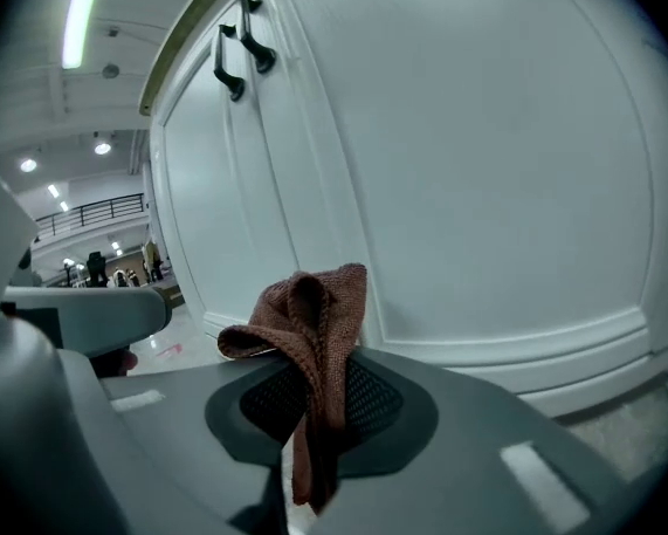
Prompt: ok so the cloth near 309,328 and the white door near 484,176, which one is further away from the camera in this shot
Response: the cloth

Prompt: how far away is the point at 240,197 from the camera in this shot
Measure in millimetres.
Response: 128 millimetres

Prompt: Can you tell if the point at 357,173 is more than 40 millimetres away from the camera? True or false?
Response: true

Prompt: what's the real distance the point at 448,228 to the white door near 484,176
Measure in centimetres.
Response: 2.9 centimetres

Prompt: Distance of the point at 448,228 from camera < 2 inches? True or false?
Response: false

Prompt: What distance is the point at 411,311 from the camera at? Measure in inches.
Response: 3.8 inches

